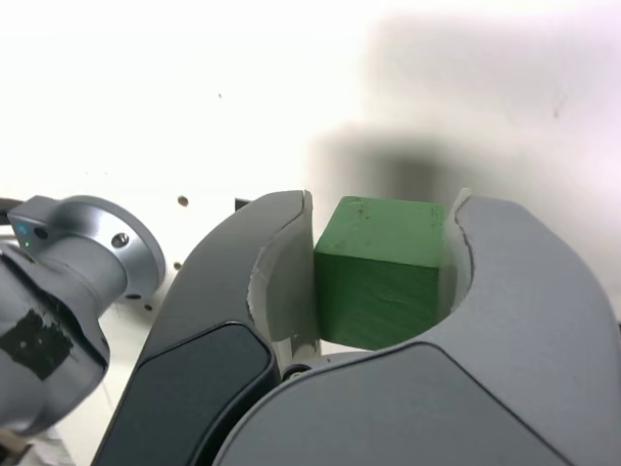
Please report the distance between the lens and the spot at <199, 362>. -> 7 centimetres
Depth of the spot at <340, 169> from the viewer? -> 25 centimetres
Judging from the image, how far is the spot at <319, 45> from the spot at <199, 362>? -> 19 centimetres
